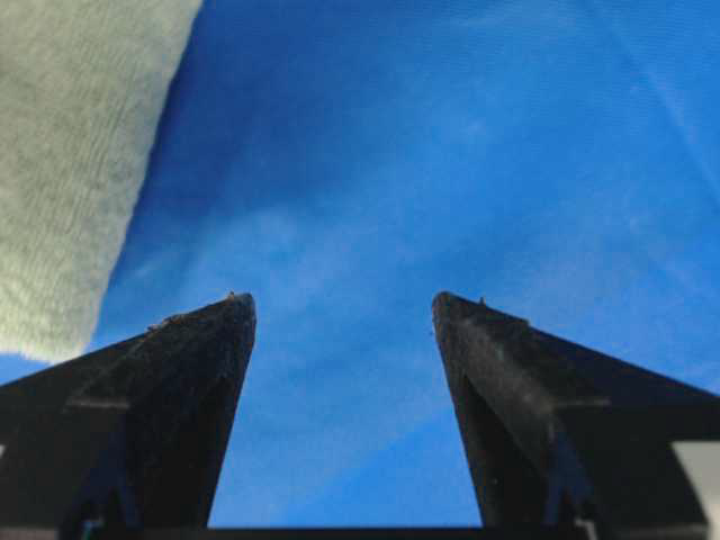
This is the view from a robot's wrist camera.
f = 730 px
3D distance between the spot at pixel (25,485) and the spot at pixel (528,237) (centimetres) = 21.8
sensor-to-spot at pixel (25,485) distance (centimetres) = 7.7
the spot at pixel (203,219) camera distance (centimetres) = 26.6
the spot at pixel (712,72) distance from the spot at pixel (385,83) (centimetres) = 11.8
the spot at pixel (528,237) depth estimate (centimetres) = 26.8
